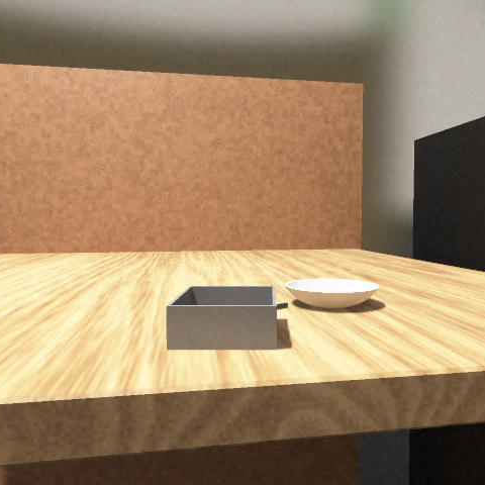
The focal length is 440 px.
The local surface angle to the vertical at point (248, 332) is 0 degrees.
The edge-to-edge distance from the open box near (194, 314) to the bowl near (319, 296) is 3.8 centimeters.
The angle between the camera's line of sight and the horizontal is 3 degrees.
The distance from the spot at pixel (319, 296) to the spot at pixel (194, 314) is 12.9 centimeters.
